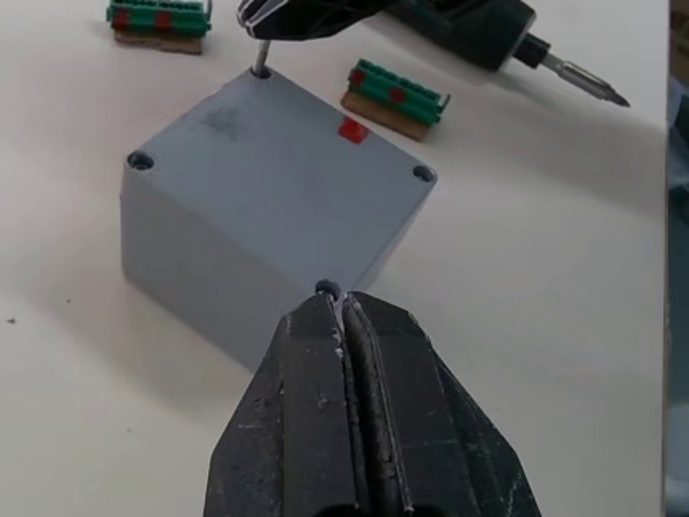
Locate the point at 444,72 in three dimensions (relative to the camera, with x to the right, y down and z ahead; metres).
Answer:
(0.055, -0.103, 0.357)

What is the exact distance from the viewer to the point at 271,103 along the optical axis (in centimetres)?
21.3

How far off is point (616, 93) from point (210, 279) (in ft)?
0.891

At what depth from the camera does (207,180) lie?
18.6 centimetres

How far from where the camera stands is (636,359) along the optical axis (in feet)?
0.911

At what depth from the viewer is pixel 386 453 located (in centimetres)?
6.4

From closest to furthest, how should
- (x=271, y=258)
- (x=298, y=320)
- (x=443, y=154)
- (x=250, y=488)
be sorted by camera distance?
(x=250, y=488)
(x=298, y=320)
(x=271, y=258)
(x=443, y=154)

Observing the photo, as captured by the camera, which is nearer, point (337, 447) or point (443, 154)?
point (337, 447)

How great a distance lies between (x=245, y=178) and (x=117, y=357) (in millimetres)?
76

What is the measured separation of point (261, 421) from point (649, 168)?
0.349 m

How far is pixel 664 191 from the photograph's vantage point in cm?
35.4

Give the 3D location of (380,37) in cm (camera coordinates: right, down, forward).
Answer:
(2.0, -12.4, 35.7)

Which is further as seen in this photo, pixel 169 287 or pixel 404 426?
pixel 169 287

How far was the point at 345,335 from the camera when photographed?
8.4 centimetres

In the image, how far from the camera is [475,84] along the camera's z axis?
0.359 meters

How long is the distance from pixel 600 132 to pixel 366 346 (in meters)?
0.332

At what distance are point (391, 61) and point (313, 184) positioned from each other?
175 millimetres

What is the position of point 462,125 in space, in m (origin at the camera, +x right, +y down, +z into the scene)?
(0.060, -0.069, 0.334)

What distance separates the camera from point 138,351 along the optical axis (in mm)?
210

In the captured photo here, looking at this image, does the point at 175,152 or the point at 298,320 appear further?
the point at 175,152

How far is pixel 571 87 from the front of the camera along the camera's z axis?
15.21 inches

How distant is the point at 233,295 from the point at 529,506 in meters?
0.142

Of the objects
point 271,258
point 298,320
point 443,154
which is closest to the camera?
point 298,320
